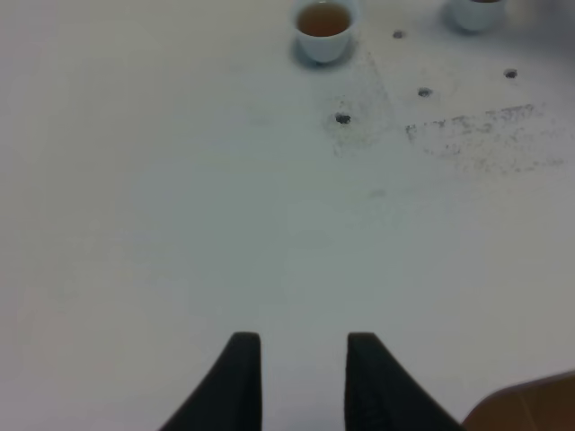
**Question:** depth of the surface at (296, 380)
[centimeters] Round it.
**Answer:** ~30 centimeters

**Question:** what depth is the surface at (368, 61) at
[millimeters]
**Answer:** ~438 millimeters

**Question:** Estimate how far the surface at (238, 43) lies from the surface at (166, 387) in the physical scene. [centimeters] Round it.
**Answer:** ~29 centimeters

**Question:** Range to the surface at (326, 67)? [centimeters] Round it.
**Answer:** ~44 centimeters

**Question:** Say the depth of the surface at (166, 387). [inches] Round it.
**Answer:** ~12 inches

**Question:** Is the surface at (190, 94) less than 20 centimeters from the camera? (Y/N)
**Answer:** N

